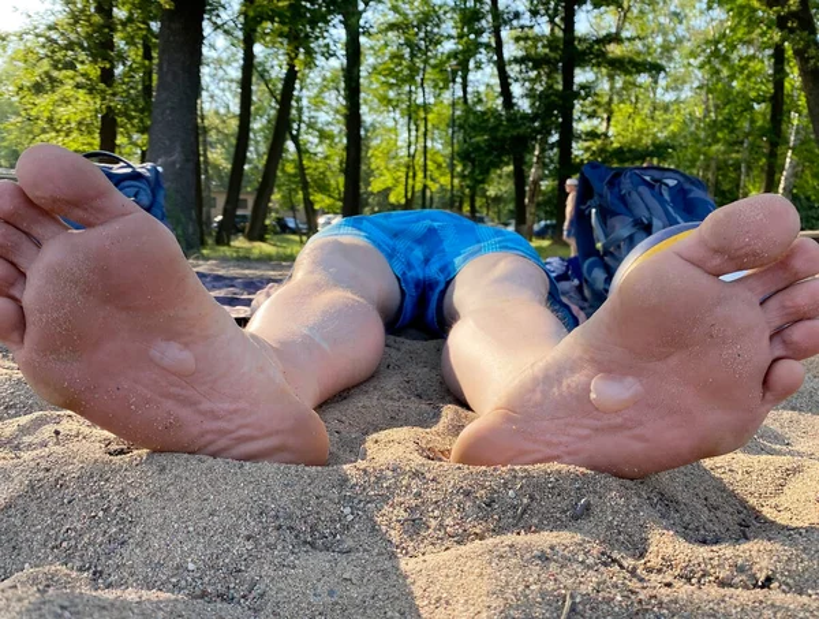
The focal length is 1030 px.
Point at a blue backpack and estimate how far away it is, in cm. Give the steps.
Pixel: (628, 216)
Opposite edges: (578, 254), (685, 174)
Size in the image = √((685 − 578)² + (254 − 174)²) = 134 px
True size ≈ 31.5 cm
Distance = focal length × true size / size in the image = 1030 × 31.5 / 134 = 242.1 cm
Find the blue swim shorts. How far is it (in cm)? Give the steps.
Pixel: (437, 257)
Opposite edges: (322, 230), (576, 317)
Size in the image = √((576 − 322)² + (317 − 230)²) = 268 px
True size ≈ 54.8 cm
Distance = focal length × true size / size in the image = 1030 × 54.8 / 268 = 210.6 cm
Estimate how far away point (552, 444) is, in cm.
145.1
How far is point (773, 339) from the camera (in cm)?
140.8
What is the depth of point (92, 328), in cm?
141.4
